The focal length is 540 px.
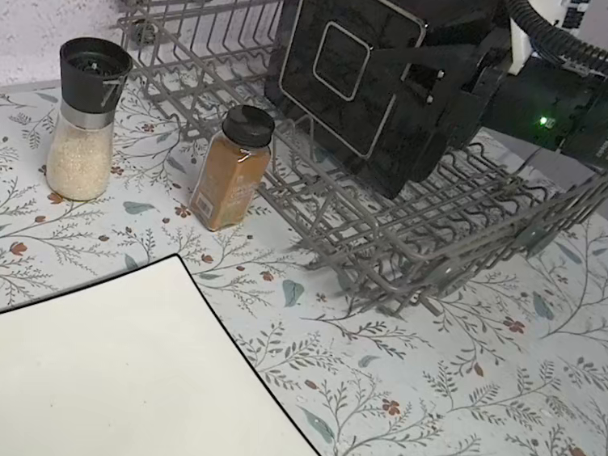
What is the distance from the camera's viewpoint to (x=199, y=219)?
54.3 centimetres

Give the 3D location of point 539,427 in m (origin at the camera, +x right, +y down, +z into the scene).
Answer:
(0.171, 0.150, 0.531)

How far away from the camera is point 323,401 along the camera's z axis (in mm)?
456

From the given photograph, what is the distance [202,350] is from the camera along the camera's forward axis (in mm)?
413

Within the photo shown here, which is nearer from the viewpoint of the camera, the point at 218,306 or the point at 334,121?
the point at 218,306

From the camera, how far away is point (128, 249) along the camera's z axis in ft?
1.563

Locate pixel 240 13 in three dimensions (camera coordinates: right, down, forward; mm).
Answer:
(-92, -284, 806)

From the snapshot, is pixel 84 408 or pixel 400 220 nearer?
pixel 84 408

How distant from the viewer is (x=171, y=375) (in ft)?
1.276

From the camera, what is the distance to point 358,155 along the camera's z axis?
65.1cm

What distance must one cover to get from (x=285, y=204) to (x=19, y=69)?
1.182 feet

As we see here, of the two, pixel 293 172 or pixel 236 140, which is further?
pixel 293 172

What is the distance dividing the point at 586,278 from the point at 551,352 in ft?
0.438

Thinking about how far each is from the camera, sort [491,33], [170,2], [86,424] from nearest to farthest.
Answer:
[86,424] → [491,33] → [170,2]

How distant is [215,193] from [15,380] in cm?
25.5

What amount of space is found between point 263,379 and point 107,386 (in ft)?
0.374

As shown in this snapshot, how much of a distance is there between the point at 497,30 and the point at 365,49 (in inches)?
4.41

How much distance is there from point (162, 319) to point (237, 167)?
0.493 ft

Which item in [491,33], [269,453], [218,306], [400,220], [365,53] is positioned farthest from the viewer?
[400,220]

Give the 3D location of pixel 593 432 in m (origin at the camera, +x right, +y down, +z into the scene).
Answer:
(0.213, 0.156, 0.552)

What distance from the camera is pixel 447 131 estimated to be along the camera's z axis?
0.539m

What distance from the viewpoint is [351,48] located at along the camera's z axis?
1.991ft

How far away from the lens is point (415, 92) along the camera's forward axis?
563 millimetres
